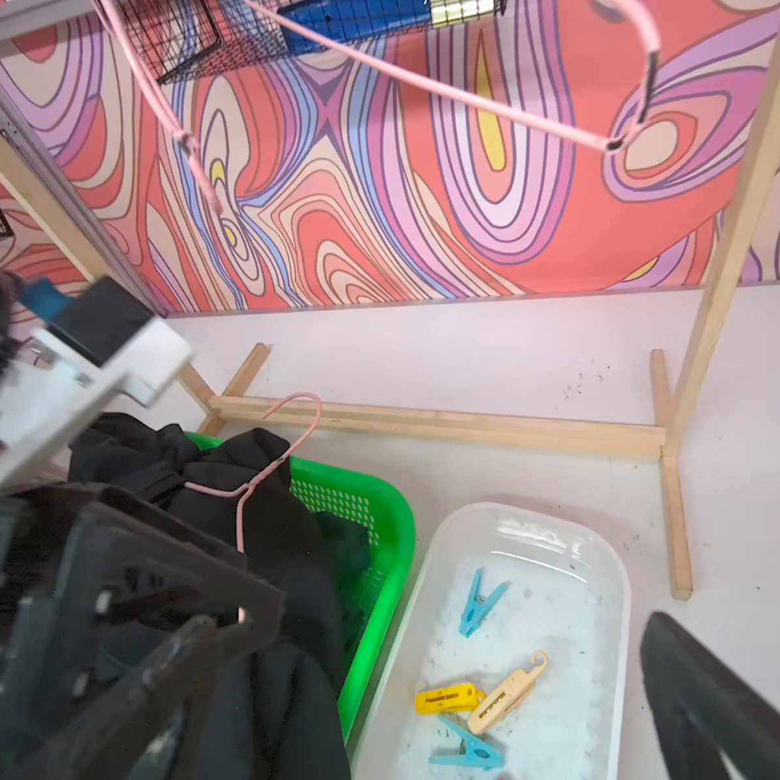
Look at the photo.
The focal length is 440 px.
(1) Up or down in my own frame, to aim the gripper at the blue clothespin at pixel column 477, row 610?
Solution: Down
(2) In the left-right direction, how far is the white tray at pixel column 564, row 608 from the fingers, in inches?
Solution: 4.6 in right
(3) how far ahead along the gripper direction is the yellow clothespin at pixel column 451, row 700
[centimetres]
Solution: 14.9 cm
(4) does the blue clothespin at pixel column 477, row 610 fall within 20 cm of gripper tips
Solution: Nope
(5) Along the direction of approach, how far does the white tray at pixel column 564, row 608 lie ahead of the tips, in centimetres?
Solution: 20.9 cm
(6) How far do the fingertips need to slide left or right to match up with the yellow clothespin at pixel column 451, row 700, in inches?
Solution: 0.5 in right
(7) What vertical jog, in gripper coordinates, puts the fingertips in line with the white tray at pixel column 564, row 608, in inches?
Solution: 10.0 in down
